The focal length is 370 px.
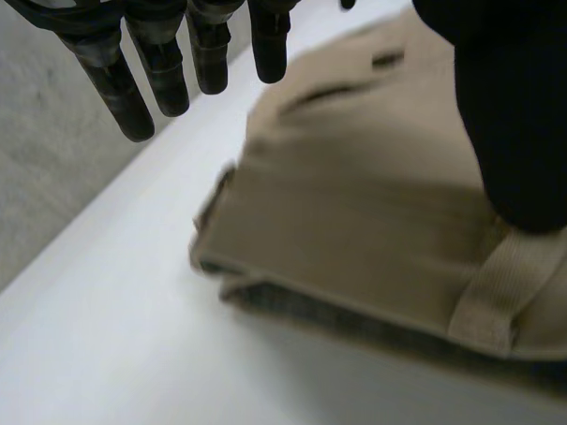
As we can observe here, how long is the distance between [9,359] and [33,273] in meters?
0.185

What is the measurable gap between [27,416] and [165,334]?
0.397ft

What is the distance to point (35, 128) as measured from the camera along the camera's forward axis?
1.712 feet

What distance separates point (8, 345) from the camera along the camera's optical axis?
1.142 feet

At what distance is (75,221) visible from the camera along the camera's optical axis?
21.74 inches

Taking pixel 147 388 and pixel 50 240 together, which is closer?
pixel 147 388

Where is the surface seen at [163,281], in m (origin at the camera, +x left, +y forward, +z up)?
(0.089, 0.271, -0.051)

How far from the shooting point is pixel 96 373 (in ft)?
0.777

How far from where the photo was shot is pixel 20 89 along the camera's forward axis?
0.507m

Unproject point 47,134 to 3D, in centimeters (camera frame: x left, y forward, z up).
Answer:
(34.5, 53.3, 11.4)

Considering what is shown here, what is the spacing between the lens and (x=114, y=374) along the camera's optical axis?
22.5cm

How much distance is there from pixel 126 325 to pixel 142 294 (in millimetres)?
26

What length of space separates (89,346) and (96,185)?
38.1cm

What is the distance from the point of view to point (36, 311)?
0.375 m

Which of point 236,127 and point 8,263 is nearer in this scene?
point 236,127

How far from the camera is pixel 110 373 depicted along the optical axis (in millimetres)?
229

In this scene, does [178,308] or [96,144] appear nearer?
[178,308]

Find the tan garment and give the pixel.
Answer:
(374,206)
